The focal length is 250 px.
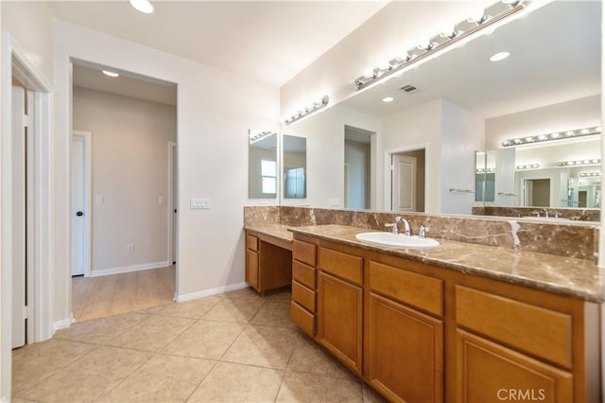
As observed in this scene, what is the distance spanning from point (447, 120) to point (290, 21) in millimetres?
1555

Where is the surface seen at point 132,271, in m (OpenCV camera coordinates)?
(-2.59, 1.06, 3.79)

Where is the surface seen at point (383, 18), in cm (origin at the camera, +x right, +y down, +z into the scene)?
(66, -149, 202)

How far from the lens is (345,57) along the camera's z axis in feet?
7.95

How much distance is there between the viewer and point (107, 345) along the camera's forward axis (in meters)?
1.92

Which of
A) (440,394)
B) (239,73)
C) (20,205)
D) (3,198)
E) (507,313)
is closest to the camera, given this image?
(507,313)

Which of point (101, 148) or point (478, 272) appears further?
point (101, 148)

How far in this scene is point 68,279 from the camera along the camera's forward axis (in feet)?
7.23

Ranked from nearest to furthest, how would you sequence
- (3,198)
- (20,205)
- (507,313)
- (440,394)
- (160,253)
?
(507,313), (440,394), (3,198), (20,205), (160,253)

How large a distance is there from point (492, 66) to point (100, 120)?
14.9 ft

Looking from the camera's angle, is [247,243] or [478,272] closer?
[478,272]

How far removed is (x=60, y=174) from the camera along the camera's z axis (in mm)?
2170

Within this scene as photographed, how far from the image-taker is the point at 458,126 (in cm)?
166

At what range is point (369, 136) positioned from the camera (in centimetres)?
226

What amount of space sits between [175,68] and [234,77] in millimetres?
661

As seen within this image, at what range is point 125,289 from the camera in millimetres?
3061

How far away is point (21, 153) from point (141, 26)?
1436 millimetres

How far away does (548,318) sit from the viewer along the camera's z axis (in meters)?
0.79

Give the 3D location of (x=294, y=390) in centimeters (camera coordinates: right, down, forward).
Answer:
(-5, 113, 149)

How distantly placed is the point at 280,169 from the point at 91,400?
2.66m

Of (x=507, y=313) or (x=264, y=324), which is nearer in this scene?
(x=507, y=313)

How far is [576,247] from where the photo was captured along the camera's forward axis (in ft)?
3.69

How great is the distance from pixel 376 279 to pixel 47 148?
8.77 ft
